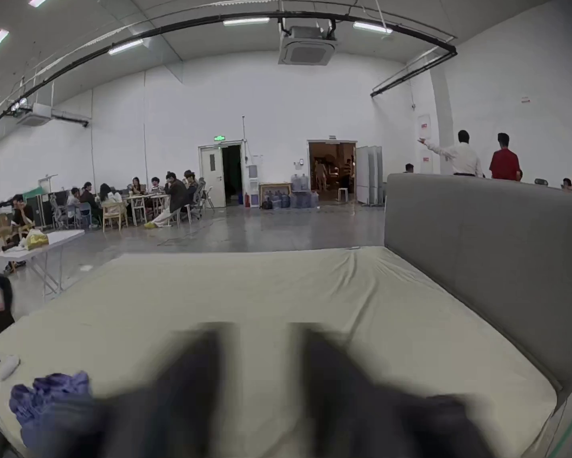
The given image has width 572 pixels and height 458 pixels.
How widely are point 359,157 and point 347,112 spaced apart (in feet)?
4.670

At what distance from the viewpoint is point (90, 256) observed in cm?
262.6

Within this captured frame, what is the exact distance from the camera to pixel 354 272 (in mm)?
1146

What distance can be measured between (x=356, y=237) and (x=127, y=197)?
16.784ft

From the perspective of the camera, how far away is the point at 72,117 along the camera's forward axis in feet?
15.325

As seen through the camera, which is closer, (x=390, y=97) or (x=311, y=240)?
(x=311, y=240)

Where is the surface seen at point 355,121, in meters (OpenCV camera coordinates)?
(2.203, -3.241, 6.319)

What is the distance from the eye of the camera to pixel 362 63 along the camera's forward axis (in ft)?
18.902

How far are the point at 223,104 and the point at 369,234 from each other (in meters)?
5.433

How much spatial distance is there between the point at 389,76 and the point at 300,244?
6577 mm

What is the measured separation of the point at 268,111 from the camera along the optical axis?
20.074ft

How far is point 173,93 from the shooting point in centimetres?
558.9

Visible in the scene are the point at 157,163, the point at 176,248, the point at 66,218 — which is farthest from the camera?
the point at 157,163

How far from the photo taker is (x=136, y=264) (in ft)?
4.134

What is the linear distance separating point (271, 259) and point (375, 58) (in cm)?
775.1

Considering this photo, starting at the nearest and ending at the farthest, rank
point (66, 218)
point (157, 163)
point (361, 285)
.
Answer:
point (361, 285) → point (66, 218) → point (157, 163)

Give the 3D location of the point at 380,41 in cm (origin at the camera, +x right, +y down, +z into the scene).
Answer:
(284.9, -521.3, 467.9)

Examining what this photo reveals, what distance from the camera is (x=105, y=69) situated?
4.222 m

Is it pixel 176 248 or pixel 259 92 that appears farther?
pixel 259 92

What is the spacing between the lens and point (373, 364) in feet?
1.800

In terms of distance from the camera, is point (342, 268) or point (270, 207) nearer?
point (342, 268)

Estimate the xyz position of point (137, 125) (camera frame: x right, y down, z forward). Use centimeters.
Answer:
(-460.5, -328.2, 562.5)

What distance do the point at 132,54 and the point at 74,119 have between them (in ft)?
10.529
